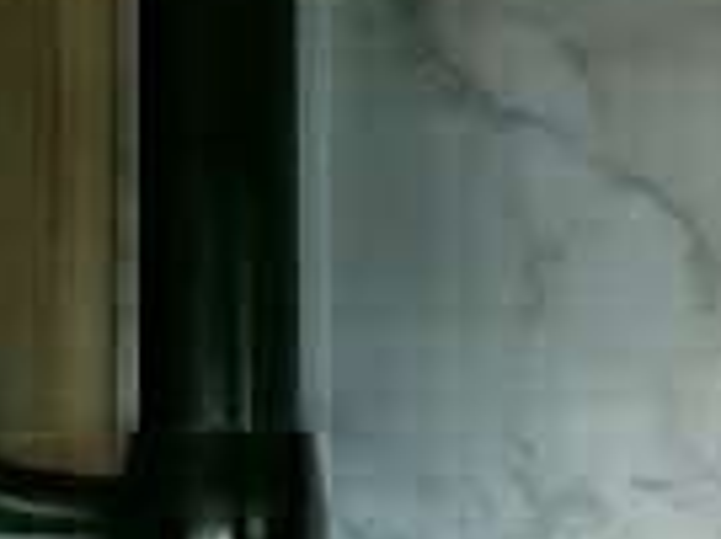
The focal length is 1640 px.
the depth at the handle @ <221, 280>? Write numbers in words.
twenty-one centimetres
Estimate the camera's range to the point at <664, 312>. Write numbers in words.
twenty-nine centimetres
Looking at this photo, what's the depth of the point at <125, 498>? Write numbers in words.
twenty-one centimetres
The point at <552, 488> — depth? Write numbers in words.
twenty-nine centimetres
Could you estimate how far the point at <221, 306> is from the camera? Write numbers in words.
twenty-one centimetres
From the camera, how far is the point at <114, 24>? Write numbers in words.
thirty-one centimetres
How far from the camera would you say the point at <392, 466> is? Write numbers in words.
thirty centimetres
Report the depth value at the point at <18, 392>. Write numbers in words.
twenty-six centimetres
